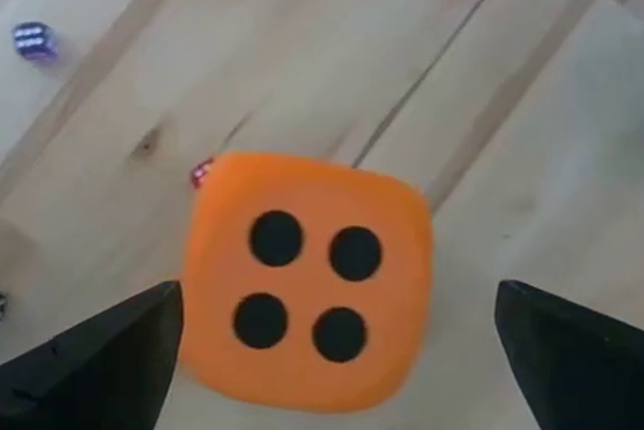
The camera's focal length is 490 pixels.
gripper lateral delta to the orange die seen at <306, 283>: Left: 8 millimetres.
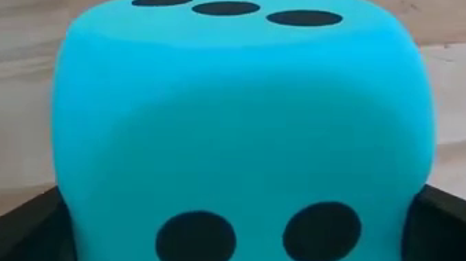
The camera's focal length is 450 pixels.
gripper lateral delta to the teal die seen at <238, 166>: Left: 3 millimetres.
